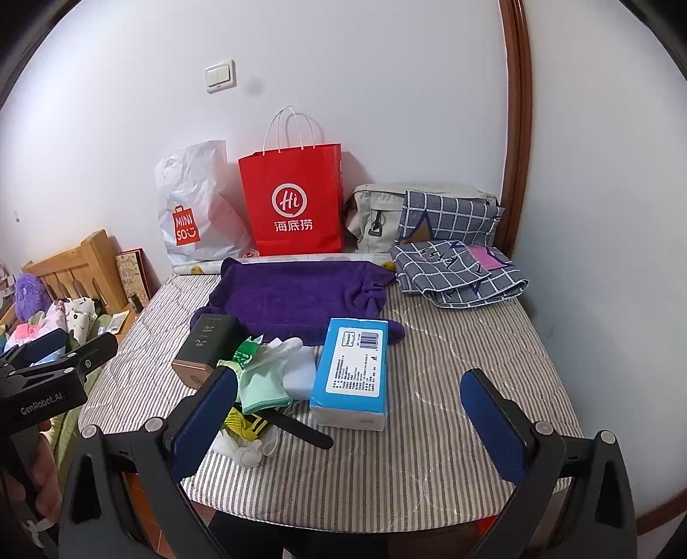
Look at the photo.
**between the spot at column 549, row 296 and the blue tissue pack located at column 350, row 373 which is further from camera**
the spot at column 549, row 296

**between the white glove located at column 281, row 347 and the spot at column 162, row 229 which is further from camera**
the spot at column 162, row 229

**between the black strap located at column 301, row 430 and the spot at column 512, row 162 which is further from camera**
the spot at column 512, row 162

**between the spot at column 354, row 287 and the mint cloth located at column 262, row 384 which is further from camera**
the spot at column 354, row 287

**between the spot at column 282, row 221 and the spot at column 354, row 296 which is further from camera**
the spot at column 282, row 221

